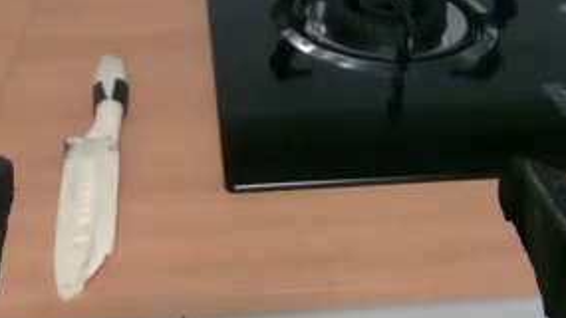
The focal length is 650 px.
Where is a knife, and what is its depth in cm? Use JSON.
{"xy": [90, 191], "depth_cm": 41.1}
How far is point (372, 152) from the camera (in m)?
0.452
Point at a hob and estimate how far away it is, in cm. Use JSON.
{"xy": [475, 52], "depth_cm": 54.2}
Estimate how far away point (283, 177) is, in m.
0.432
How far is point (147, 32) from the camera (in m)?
0.583
